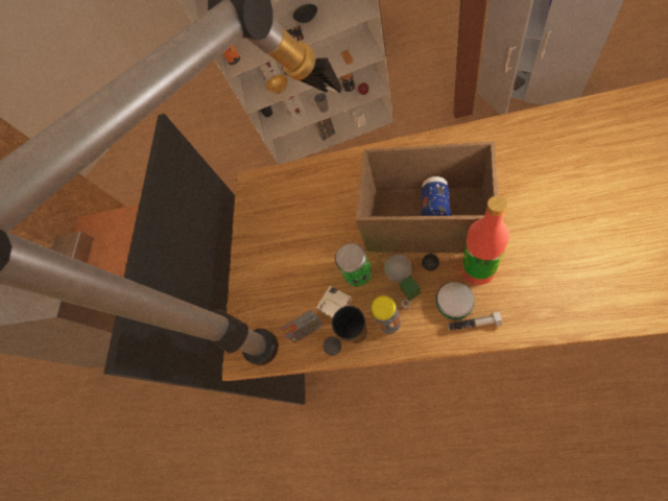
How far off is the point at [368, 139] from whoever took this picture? approx. 230.0 cm
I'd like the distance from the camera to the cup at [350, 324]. approx. 89.1 cm
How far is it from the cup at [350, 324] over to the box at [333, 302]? approx. 6.7 cm
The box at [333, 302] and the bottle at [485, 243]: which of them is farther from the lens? the box
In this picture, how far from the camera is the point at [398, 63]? approx. 252.6 cm
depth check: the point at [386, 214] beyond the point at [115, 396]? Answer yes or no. no
